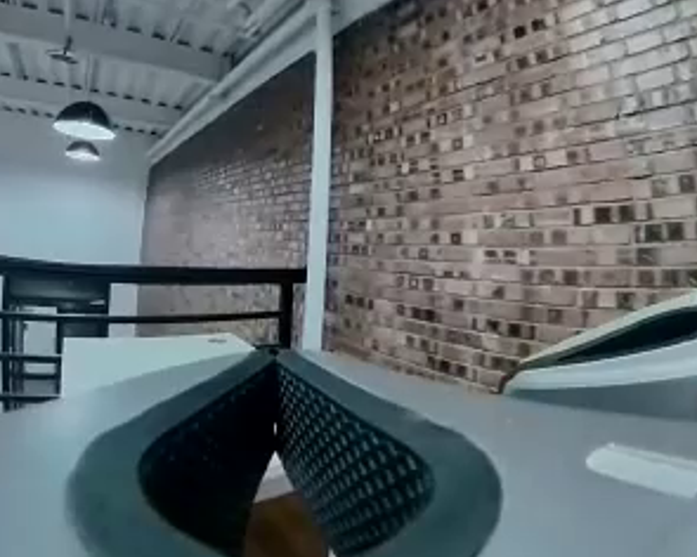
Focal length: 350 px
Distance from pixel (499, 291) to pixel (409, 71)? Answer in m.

1.01

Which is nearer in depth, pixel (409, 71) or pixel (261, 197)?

pixel (409, 71)

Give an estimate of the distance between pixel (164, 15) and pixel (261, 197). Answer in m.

1.86

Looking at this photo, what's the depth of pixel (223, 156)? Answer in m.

3.07

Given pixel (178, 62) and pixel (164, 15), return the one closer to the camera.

pixel (164, 15)

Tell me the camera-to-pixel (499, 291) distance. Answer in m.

1.25

